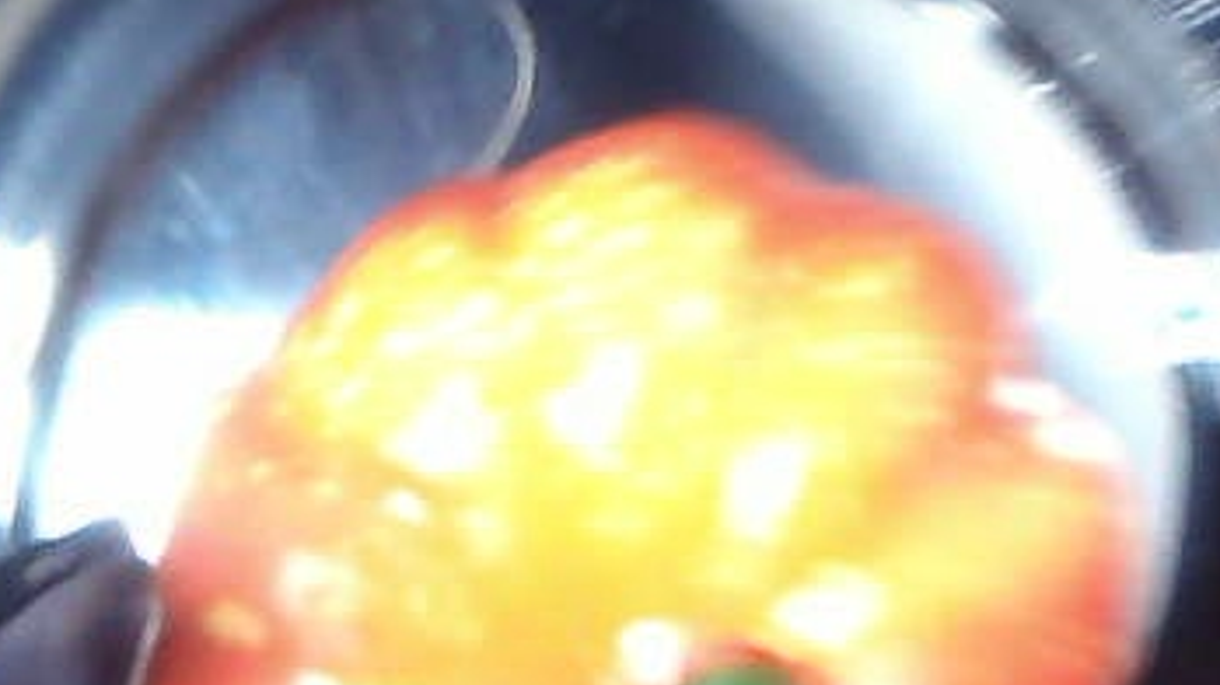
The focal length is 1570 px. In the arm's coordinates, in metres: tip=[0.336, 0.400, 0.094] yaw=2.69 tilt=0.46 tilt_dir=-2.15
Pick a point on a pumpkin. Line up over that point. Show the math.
Pumpkin: pixel (644, 560)
Spot straight below the gripper: (704, 547)
Gap right in the picture ≈ -0.006 m
Gap up in the picture ≈ 0.003 m
Picture right, in the arm's axes = (cos(yaw), sin(yaw)) = (cos(2.69), sin(2.69)) = (-0.900, 0.436)
Picture up, in the arm's axes = (-sin(yaw), cos(yaw)) = (-0.436, -0.900)
Move = gap right × picture right + gap up × picture up = -0.006 × (-0.900, 0.436) + 0.003 × (-0.436, -0.900) = (0.004, -0.005) m
Goal = tip + move = (0.336, 0.400) + (0.004, -0.005) = (0.340, 0.395) m
Length of the move = √(0.004² + (-0.005)²) = 0.006 m
Lined up already (within 0.02 m)? 0.006 < 0.02, so yes
